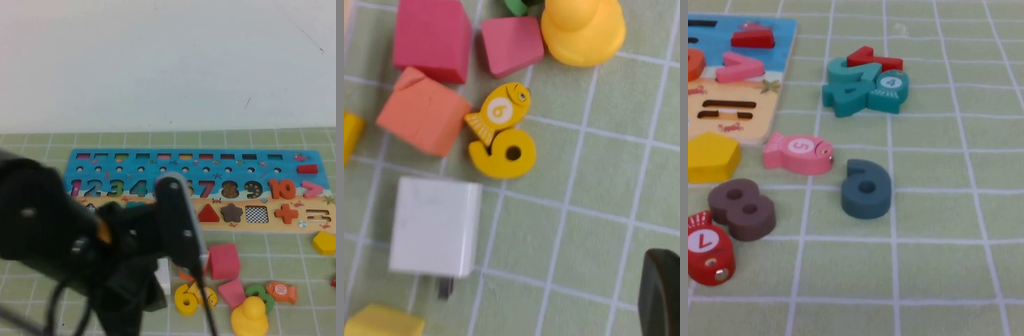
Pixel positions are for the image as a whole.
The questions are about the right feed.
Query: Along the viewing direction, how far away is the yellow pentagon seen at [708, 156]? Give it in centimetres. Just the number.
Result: 37.8
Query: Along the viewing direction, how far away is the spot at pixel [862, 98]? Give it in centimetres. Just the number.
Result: 45.0
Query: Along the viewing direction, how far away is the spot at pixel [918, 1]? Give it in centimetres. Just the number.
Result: 62.5
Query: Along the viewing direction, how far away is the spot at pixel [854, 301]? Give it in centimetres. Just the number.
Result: 31.1
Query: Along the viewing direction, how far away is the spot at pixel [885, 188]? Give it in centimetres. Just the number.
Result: 36.3
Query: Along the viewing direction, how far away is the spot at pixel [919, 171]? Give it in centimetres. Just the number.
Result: 40.1
